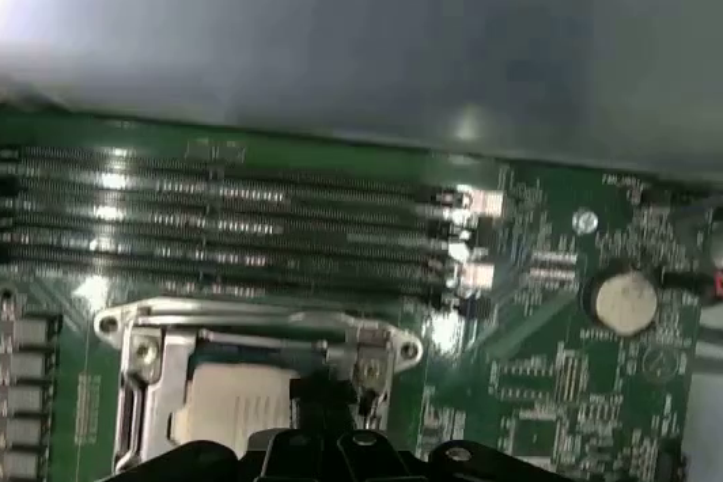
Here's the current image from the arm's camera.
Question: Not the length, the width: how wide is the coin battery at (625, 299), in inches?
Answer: 0.9 inches

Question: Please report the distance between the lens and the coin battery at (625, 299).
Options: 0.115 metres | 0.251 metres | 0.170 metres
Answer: 0.170 metres

